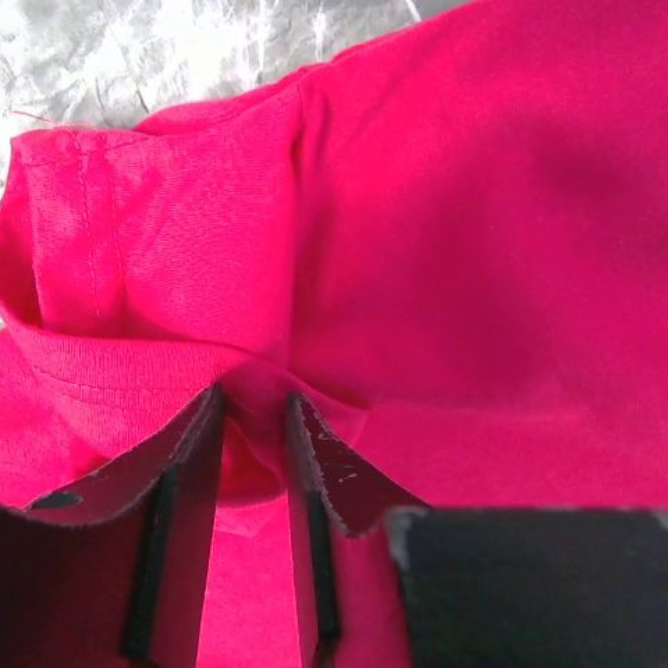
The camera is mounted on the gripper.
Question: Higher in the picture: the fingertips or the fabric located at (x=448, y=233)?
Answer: The fabric located at (x=448, y=233).

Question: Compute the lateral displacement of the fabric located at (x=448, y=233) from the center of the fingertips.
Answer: Right 49 millimetres.

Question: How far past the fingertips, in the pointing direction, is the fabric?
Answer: 26 millimetres.

